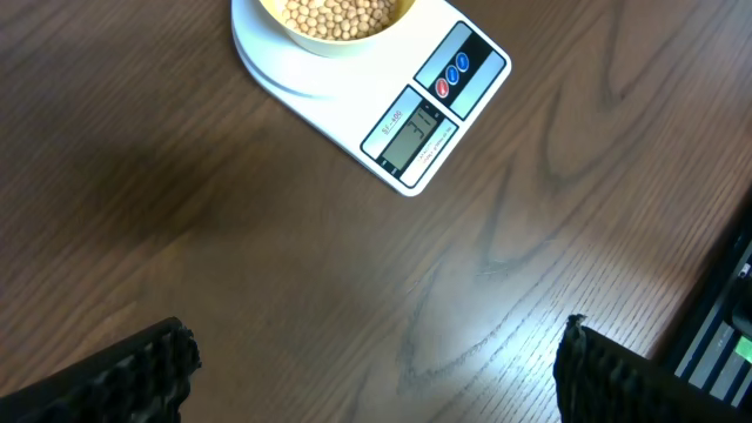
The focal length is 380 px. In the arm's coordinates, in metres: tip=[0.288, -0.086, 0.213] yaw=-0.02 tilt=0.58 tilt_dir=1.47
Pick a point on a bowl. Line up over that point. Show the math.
Bowl: pixel (324, 47)
Where the gripper would land: (363, 286)
Error right in the picture ≈ -0.029 m
Error up in the picture ≈ 0.165 m
Picture right, in the arm's axes = (cos(yaw), sin(yaw)) = (cos(-0.02), sin(-0.02)) = (1.000, -0.020)
Picture up, in the arm's axes = (-sin(yaw), cos(yaw)) = (0.020, 1.000)
Move = error right × picture right + error up × picture up = -0.029 × (1.000, -0.020) + 0.165 × (0.020, 1.000) = (-0.026, 0.166) m
Goal = tip + move = (0.288, -0.086) + (-0.026, 0.166) = (0.262, 0.080) m
Distance to move = √((-0.026)² + 0.166²) = 0.168 m
Lined up already (within 0.02 m)? 0.168 ≥ 0.02, so no
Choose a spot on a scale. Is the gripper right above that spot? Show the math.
Scale: pixel (395, 99)
Where the gripper would land: (363, 286)
Error right in the picture ≈ 0.023 m
Error up in the picture ≈ 0.150 m
Picture right, in the arm's axes = (cos(yaw), sin(yaw)) = (cos(-0.02), sin(-0.02)) = (1.000, -0.020)
Picture up, in the arm's axes = (-sin(yaw), cos(yaw)) = (0.020, 1.000)
Move = error right × picture right + error up × picture up = 0.023 × (1.000, -0.020) + 0.150 × (0.020, 1.000) = (0.026, 0.150) m
Goal = tip + move = (0.288, -0.086) + (0.026, 0.150) = (0.314, 0.064) m
Distance to move = √(0.026² + 0.150²) = 0.152 m
Lined up (within 0.02 m)? 0.152 ≥ 0.02, so no
